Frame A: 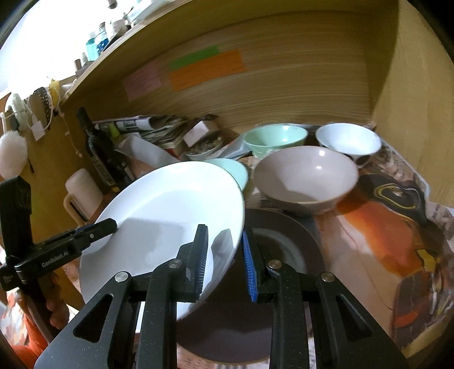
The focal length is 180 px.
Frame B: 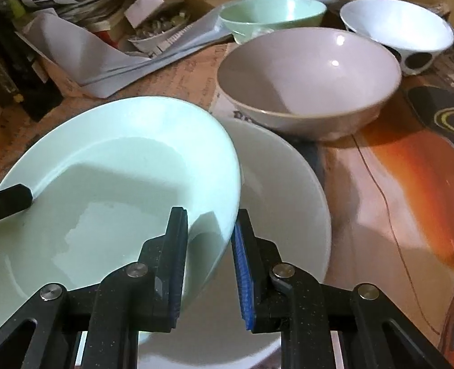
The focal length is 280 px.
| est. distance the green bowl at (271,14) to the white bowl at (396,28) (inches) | 7.4 |
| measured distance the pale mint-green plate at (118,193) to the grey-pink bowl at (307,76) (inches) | 8.5 |
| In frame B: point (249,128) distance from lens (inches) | 7.9 |
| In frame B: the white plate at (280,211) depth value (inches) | 6.5 |
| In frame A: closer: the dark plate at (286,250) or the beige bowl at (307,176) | dark plate |
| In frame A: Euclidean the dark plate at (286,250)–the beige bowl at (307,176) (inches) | 6.1 |
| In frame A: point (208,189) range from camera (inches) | 6.9 |
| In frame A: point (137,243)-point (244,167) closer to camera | point (137,243) |
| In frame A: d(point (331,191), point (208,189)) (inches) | 7.6 |
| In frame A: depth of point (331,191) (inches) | 9.2 |
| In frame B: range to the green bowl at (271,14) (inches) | 14.0 |
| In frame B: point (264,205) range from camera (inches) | 6.8 |
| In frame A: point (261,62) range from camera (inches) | 13.0 |
